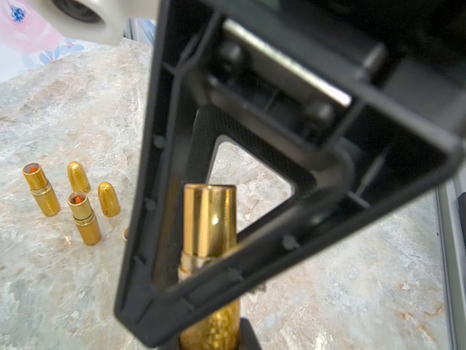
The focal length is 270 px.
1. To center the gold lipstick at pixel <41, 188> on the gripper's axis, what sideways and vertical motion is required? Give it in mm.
left 173 millimetres; down 46 millimetres
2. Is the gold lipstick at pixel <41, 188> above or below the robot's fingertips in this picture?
above
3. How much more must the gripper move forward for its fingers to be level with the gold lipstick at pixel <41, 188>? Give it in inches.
7.0 inches
